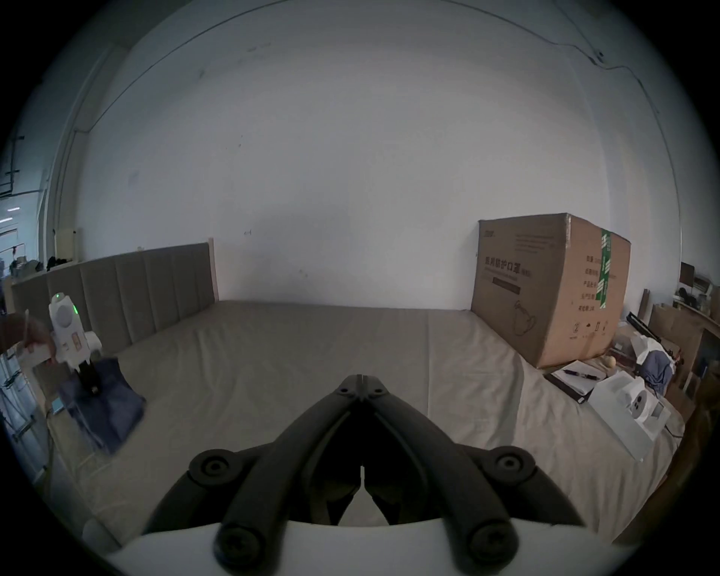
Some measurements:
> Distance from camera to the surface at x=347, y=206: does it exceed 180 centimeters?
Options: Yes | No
No
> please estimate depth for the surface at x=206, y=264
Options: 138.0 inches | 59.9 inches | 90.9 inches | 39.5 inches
39.5 inches
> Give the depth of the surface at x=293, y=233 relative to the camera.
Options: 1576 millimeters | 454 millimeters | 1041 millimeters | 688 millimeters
1041 millimeters
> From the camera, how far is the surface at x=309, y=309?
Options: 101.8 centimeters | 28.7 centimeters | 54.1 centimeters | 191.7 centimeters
101.8 centimeters
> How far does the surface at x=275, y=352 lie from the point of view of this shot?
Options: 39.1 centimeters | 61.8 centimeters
61.8 centimeters
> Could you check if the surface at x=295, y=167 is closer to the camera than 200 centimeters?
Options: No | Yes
Yes
